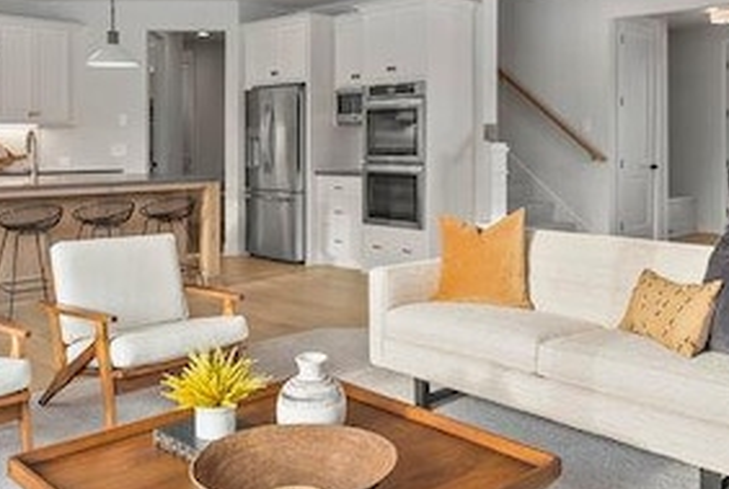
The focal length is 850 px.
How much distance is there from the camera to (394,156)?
7334 mm

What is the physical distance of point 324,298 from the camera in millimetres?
6355

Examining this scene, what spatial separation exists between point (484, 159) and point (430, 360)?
3.83 metres

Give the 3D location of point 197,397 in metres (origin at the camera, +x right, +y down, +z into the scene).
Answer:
(-0.44, 0.39, 2.33)

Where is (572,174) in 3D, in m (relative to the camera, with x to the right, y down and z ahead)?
(2.06, -0.70, 8.26)

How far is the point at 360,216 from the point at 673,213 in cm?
391

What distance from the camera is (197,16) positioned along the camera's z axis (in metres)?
8.48

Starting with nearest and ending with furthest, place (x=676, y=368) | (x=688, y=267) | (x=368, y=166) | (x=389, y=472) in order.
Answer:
(x=389, y=472)
(x=676, y=368)
(x=688, y=267)
(x=368, y=166)

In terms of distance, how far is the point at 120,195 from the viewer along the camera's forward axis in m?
6.40

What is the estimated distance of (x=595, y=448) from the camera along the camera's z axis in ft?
10.8

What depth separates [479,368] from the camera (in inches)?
138

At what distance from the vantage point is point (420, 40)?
7.05 m

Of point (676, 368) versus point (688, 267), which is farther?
point (688, 267)

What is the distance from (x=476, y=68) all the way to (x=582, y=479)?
4.85 meters

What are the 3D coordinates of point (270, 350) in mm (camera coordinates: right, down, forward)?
(-518, 572, 4860)

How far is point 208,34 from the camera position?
9.42 meters

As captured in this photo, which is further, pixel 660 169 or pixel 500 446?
pixel 660 169

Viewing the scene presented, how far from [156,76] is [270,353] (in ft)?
21.1

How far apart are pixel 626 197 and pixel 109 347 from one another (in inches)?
235

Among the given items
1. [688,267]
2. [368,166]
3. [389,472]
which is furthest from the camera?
[368,166]

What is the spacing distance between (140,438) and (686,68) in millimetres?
8960

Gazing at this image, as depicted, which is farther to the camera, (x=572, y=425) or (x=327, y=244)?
(x=327, y=244)

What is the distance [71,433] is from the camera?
357 centimetres
